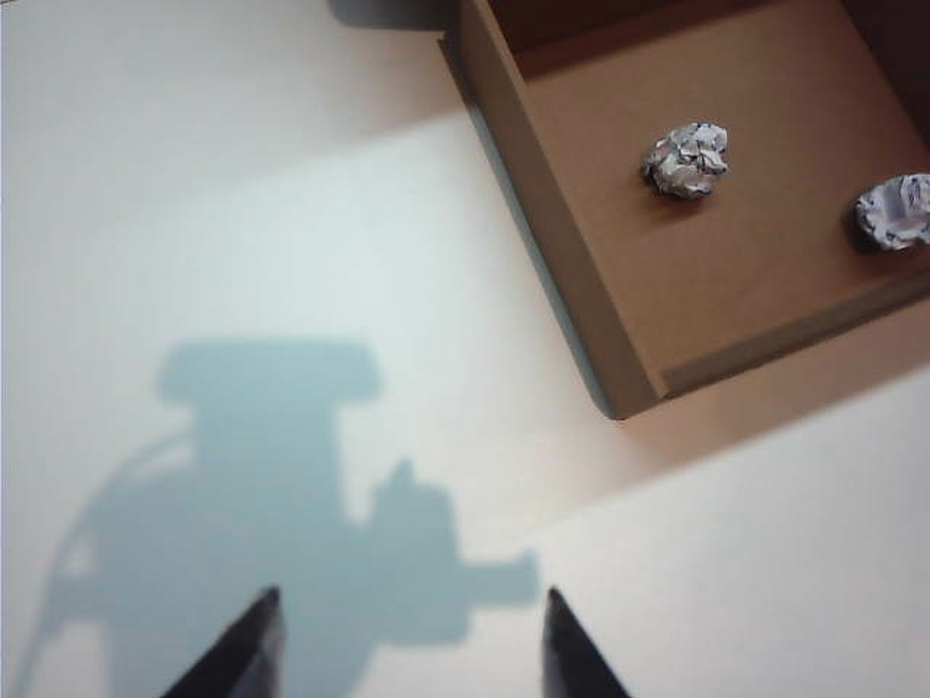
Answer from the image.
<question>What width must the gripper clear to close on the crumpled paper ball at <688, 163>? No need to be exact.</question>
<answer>approximately 3 cm</answer>
